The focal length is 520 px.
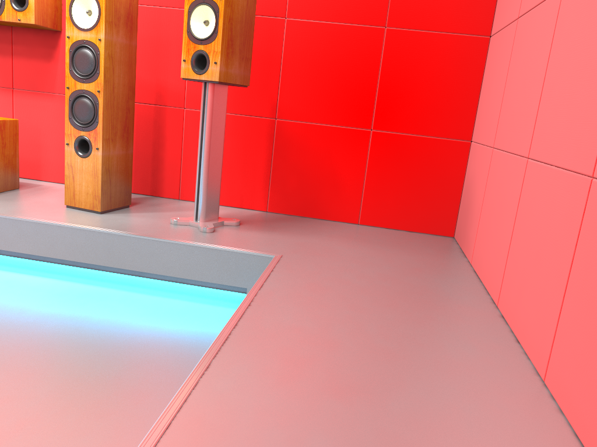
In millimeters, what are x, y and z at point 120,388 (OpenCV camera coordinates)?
(-506, 469, 1468)

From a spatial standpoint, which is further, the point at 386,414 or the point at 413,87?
the point at 413,87

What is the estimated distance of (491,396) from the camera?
1158mm

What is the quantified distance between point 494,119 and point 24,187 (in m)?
2.37

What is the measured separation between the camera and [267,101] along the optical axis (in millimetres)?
2691

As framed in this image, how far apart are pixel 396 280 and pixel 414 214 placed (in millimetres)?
884

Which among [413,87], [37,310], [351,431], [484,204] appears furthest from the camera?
[413,87]

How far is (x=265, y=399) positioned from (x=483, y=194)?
1.47m

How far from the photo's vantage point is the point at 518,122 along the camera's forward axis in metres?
1.79

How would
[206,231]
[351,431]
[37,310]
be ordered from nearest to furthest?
[351,431] → [37,310] → [206,231]

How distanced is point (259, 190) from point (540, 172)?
1.59 metres

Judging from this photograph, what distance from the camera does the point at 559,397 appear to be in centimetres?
114

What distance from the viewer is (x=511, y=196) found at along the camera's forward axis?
5.73ft

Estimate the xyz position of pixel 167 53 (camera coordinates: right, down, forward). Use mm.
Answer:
(-690, -895, 2715)

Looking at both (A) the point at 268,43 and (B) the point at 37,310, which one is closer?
(B) the point at 37,310

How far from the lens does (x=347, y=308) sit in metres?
1.58

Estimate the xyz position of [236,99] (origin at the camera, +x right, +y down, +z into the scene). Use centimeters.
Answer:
(-33, -65, 271)

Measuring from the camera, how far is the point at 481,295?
6.02 ft

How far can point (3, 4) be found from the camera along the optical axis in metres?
2.55

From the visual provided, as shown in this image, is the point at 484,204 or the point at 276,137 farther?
the point at 276,137

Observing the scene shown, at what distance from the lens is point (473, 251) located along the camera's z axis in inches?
86.8

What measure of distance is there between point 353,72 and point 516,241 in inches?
52.8

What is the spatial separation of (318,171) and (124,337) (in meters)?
1.36
